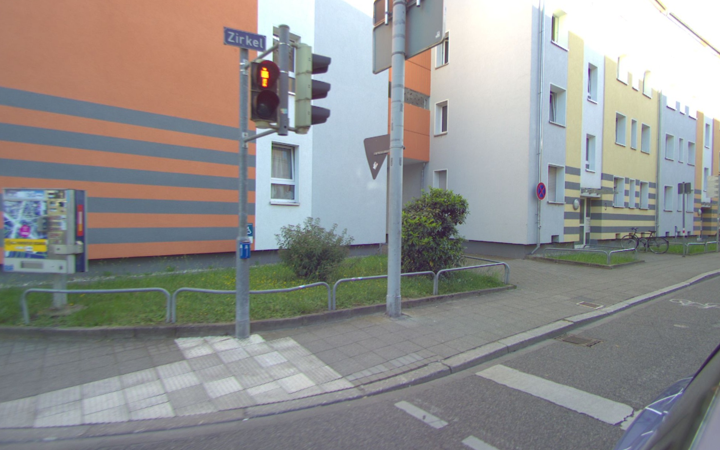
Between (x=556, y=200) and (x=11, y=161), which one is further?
(x=556, y=200)

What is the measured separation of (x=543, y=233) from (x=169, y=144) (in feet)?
38.9

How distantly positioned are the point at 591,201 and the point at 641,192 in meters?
4.41

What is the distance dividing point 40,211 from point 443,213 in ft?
22.4

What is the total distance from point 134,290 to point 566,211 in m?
14.1

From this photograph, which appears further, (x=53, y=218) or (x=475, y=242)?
(x=475, y=242)

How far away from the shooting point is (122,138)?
727 cm

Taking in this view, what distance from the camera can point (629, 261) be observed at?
1186 cm

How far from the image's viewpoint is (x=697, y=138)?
74.9 ft

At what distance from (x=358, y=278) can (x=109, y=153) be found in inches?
208

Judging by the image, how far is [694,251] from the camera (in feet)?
51.9

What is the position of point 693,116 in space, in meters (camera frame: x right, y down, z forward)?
(19.75, -6.16, 22.46)

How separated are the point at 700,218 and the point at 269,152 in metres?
27.2

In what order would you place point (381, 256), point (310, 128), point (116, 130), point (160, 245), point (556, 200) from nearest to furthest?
point (310, 128)
point (116, 130)
point (160, 245)
point (381, 256)
point (556, 200)

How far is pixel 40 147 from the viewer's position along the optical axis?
645 cm

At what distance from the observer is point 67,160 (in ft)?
22.0

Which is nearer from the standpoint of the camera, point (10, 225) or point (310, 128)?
point (310, 128)

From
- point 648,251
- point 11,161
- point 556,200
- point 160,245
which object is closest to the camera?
point 11,161

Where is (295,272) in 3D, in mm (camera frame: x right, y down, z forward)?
(-1215, 851, 7023)

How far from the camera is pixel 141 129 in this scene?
24.5ft

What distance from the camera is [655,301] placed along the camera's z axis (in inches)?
297

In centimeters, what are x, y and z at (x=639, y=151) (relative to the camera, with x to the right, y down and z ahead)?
(1346, -342, 1828)

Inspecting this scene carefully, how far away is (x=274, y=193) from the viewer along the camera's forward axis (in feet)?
32.1
